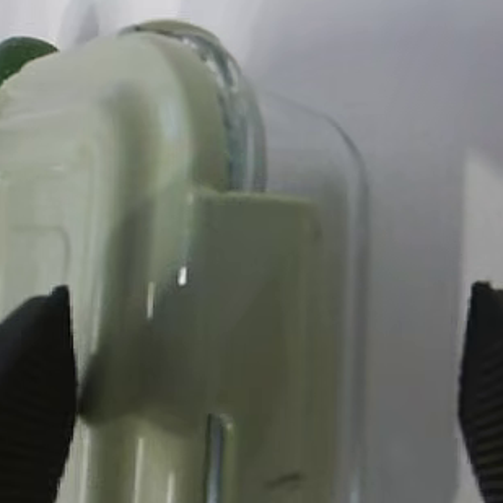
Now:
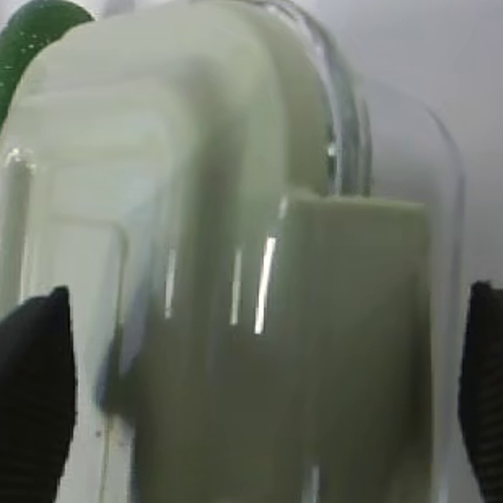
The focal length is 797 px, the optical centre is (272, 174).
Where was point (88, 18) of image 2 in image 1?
[49, 53]
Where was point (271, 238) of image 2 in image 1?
[179, 230]
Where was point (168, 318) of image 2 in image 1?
[100, 306]
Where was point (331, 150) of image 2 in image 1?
[230, 155]
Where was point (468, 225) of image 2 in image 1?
[375, 224]
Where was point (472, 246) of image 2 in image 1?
[380, 243]
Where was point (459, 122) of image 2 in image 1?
[367, 135]
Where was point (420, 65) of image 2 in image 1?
[336, 87]
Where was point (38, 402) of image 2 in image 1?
on the gripper
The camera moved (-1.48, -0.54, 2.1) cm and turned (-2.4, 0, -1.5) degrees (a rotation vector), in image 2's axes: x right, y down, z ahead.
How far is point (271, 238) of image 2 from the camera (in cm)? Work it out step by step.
Same point in image 1: (179, 230)
Lens distortion: small
Without the rotation = (179, 230) rotated by (2.4, 0, 1.5) degrees = (178, 194)
Disparity in x = 178 - 271 = -93 px
Pixels from centre = 178 - 272 = -94 px
Depth = (focal length * move right - pixels from centre * move ahead) / disparity = (797 * (-1.48) - (-94) * 2.1) / (-93) = (-1179.56 - (-197.4)) / (-93) = -982.16 / (-93) = 10.6 cm
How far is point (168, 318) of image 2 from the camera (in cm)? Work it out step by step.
Same point in image 1: (100, 306)
Lens distortion: small
Without the rotation = (100, 306) rotated by (2.4, 0, 1.5) degrees = (98, 267)
Disparity in x = 98 - 168 = -70 px
Pixels from centre = 98 - 272 = -174 px
Depth = (focal length * move right - pixels from centre * move ahead) / disparity = (797 * (-1.48) - (-174) * 2.1) / (-70) = (-1179.56 - (-365.4)) / (-70) = -814.16 / (-70) = 11.6 cm
